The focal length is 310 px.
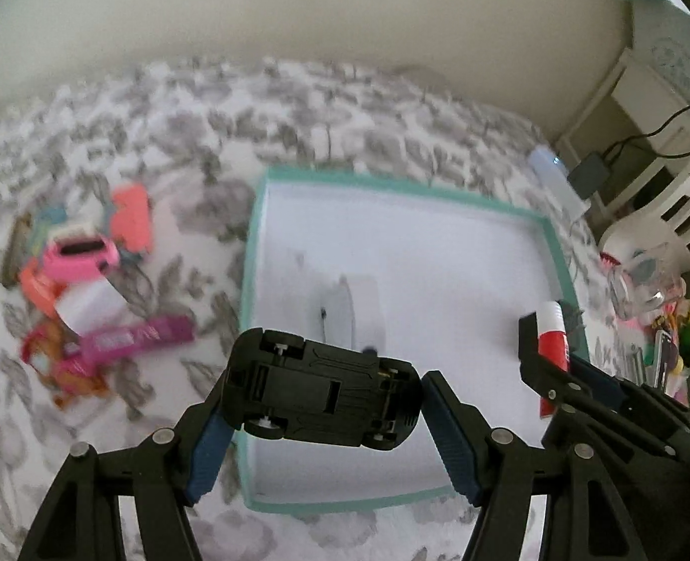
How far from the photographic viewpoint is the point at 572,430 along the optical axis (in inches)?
3.25

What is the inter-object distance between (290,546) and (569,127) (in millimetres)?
769

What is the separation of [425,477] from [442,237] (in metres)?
0.19

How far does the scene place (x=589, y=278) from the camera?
0.30 meters

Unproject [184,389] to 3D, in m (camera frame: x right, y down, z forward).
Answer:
(-0.103, 0.069, 0.170)

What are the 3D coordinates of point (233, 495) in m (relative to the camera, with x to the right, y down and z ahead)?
(-0.067, 0.133, 0.147)

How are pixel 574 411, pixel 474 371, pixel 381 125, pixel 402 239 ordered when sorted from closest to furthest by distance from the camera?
pixel 574 411 → pixel 474 371 → pixel 402 239 → pixel 381 125

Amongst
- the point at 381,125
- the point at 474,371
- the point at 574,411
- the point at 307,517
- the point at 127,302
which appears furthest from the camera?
the point at 381,125

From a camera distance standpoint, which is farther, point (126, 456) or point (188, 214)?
point (188, 214)

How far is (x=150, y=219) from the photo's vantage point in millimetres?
214

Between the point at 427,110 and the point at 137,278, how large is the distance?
38.4 cm

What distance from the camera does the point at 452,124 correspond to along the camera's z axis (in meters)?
0.36

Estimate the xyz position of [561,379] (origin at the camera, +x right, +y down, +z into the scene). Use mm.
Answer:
(111, 48, 123)

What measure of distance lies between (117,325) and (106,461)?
154mm

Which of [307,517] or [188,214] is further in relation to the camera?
[188,214]

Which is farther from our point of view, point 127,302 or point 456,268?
point 456,268

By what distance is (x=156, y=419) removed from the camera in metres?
0.16

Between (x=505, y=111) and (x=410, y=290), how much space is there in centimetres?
43.7

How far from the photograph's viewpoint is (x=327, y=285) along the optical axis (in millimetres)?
218

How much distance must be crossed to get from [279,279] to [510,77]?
52.9 centimetres

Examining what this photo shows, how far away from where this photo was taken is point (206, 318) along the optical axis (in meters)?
0.19

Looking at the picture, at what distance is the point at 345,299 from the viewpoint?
17.6 centimetres

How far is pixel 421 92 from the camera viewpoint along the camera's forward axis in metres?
0.38
